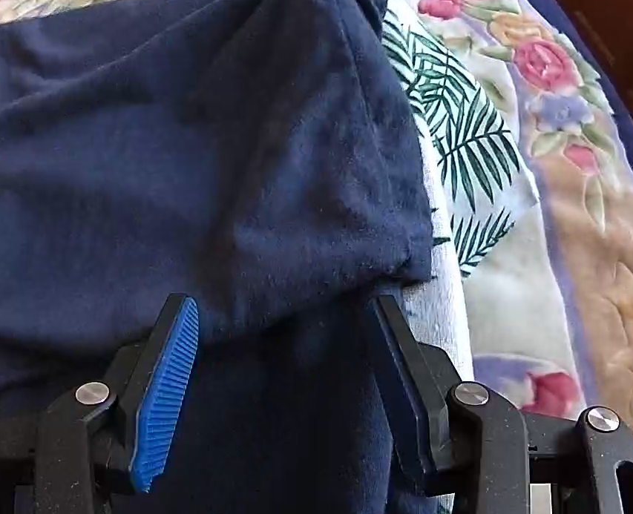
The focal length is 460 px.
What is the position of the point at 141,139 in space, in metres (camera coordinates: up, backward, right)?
(0.050, -0.186, -0.077)

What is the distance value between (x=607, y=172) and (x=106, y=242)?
0.51 meters

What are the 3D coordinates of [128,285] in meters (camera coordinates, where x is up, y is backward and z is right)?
(-0.012, -0.161, -0.069)

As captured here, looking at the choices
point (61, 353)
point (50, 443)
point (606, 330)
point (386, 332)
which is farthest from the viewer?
point (606, 330)

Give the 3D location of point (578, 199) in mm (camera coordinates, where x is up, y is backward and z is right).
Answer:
(52, -437, 284)

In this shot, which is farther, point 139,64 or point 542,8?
point 542,8

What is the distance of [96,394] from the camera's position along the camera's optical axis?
0.08 meters

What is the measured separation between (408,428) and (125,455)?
5.1cm

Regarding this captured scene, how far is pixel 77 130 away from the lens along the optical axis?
0.19m

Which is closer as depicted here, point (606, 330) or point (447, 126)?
point (447, 126)

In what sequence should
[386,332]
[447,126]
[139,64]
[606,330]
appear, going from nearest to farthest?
[386,332] → [139,64] → [447,126] → [606,330]

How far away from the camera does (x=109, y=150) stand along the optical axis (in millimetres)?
184

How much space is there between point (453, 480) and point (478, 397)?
0.054ft

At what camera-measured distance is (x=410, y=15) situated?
0.811 ft

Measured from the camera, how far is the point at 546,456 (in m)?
0.07

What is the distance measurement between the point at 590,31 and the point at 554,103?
0.96 metres

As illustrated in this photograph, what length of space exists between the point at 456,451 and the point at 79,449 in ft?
0.21

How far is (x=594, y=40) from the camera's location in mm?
1112

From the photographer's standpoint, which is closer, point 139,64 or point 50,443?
point 50,443

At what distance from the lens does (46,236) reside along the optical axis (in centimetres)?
17.3

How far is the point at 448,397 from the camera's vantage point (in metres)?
0.08

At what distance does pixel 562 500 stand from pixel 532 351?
1.124 ft

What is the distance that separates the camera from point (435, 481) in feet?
0.23
